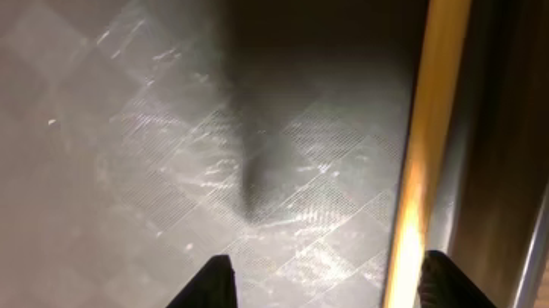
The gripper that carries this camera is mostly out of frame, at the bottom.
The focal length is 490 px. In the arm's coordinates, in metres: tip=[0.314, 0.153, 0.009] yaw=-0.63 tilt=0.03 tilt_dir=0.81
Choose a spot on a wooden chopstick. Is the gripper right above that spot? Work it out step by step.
Wooden chopstick: at (439, 72)
Spot straight below the gripper: (334, 235)
Error right in the picture ≈ 0.020 m
Error up in the picture ≈ 0.041 m
Picture right, in the arm's axes = (cos(yaw), sin(yaw)) = (cos(-0.63), sin(-0.63)) = (0.808, -0.589)
Picture up, in the arm's axes = (-sin(yaw), cos(yaw)) = (0.589, 0.808)
Move = error right · picture right + error up · picture up = 0.020 · (0.808, -0.589) + 0.041 · (0.589, 0.808) = (0.040, 0.021) m
New position = tip + move = (0.314, 0.153) + (0.040, 0.021) = (0.354, 0.174) m
Length of the move = √(0.040² + 0.021²) = 0.045 m
Lined up (within 0.02 m)? 0.045 ≥ 0.02, so no
